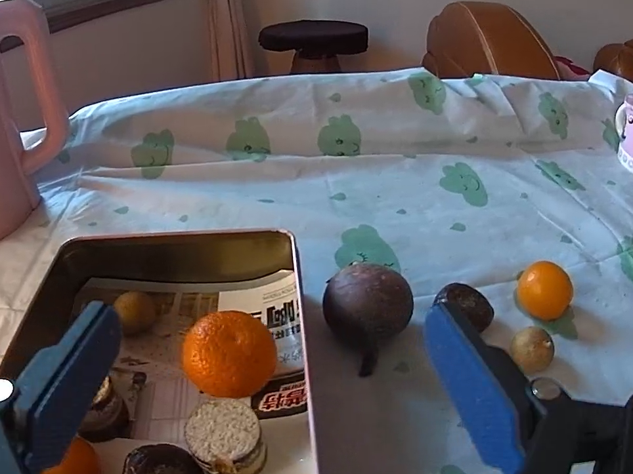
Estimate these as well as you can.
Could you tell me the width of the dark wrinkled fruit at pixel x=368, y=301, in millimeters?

Looks like 47 mm.

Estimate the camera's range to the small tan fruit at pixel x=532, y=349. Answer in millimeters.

It's roughly 172 mm from the lens.

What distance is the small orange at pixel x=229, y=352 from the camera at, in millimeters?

It's 176 mm away.

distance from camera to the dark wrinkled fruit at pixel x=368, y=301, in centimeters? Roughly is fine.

Its depth is about 19 cm.

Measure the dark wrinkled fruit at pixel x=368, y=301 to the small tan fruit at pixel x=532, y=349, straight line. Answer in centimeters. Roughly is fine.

Around 10 cm, point to point.

